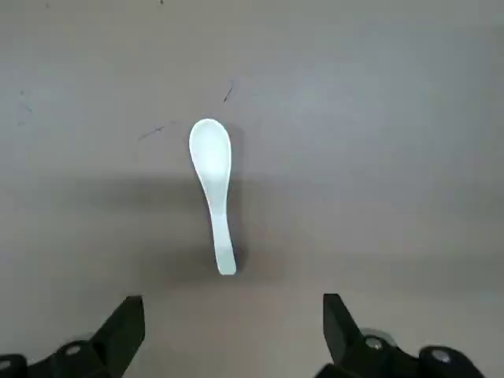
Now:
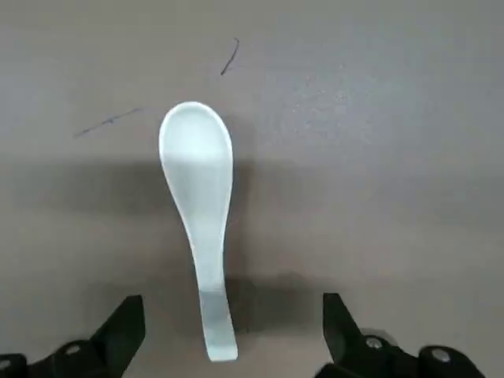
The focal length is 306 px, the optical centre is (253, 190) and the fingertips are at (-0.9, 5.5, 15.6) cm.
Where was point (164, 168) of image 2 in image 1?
[196, 169]
